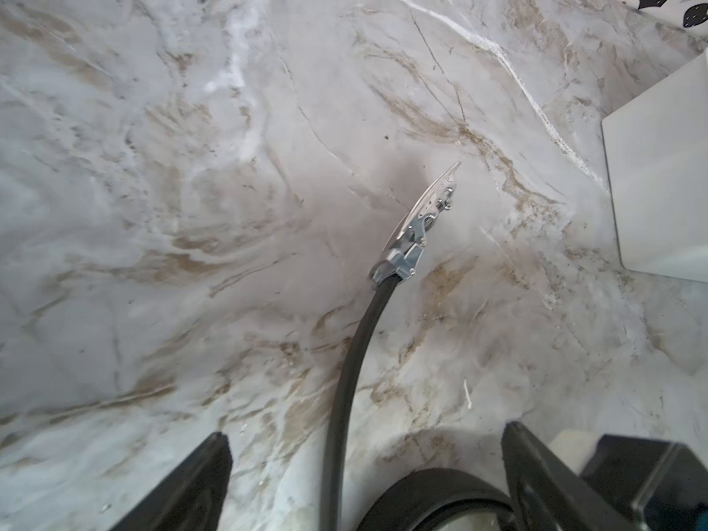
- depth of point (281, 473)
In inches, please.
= 6.1
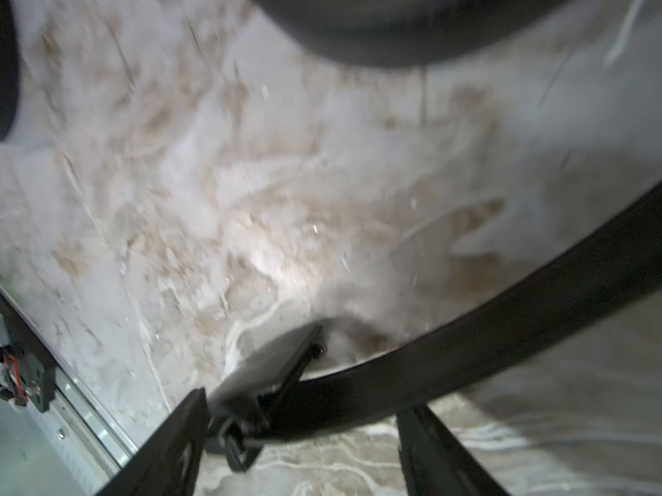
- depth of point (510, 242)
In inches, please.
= 3.8
